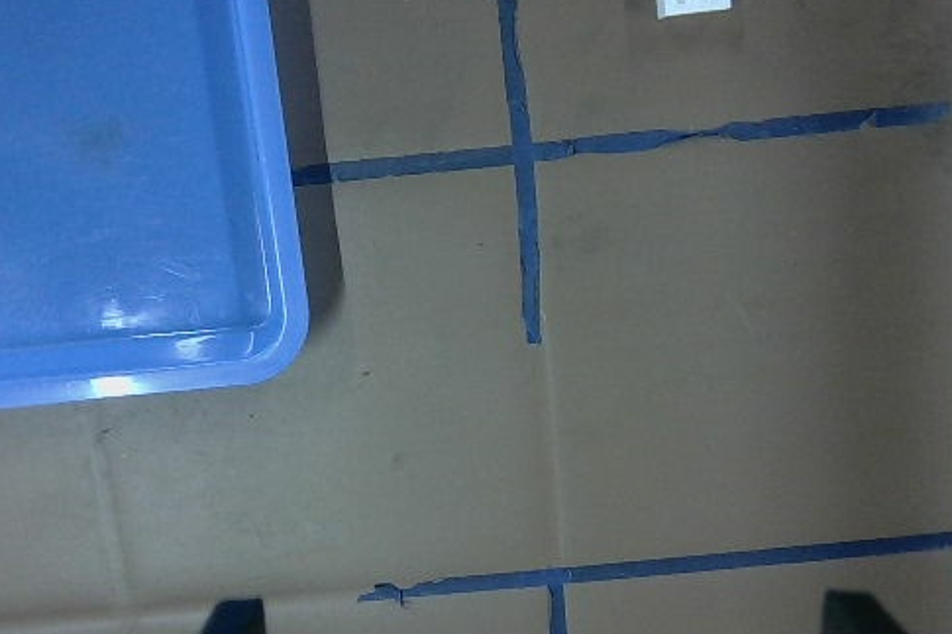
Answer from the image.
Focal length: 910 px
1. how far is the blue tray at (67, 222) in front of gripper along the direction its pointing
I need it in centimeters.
32.4 centimeters
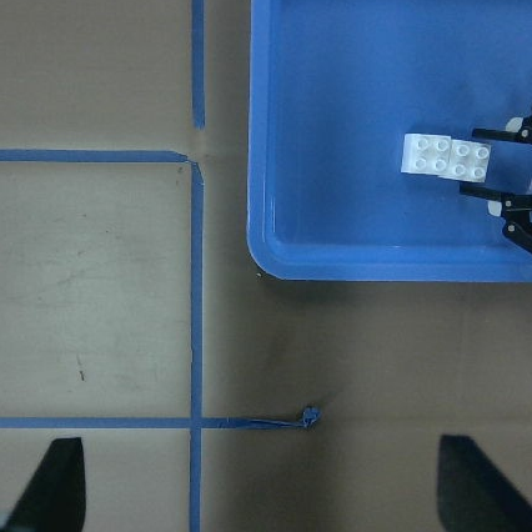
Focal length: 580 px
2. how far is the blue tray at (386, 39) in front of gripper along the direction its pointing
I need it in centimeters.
33.7 centimeters
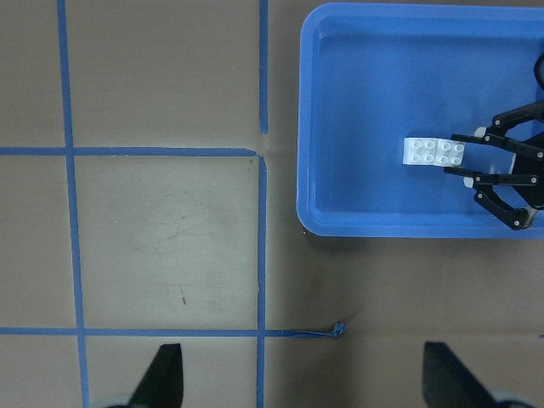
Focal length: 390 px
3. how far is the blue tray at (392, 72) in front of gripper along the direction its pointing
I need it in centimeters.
33.7 centimeters
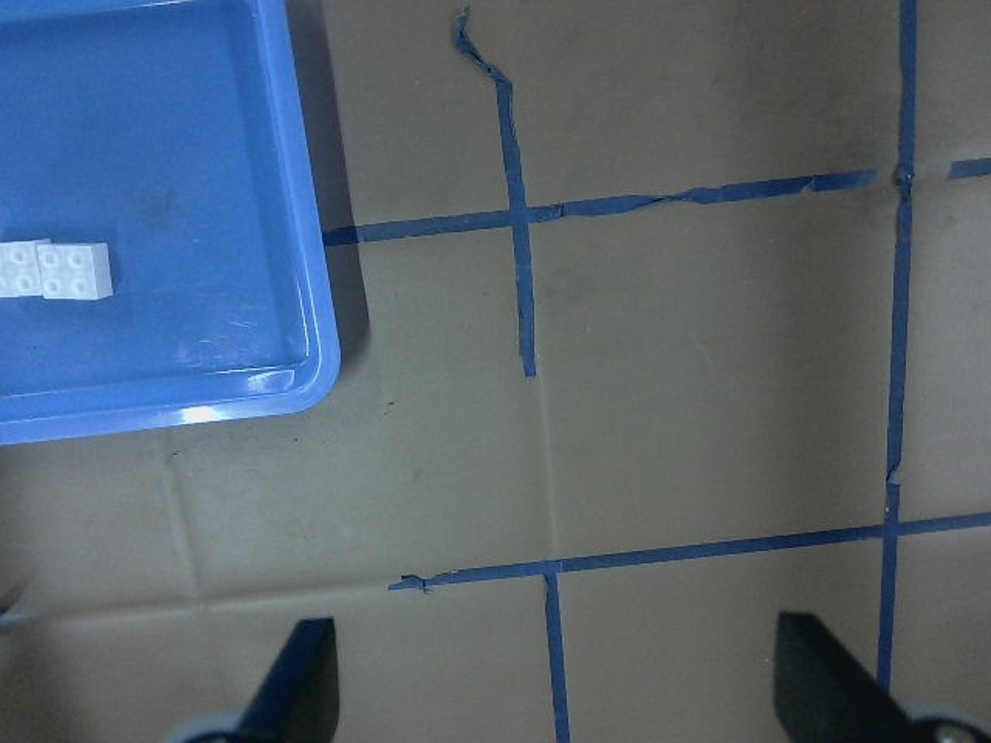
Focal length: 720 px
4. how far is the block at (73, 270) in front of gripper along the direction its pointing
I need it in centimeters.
27.2 centimeters
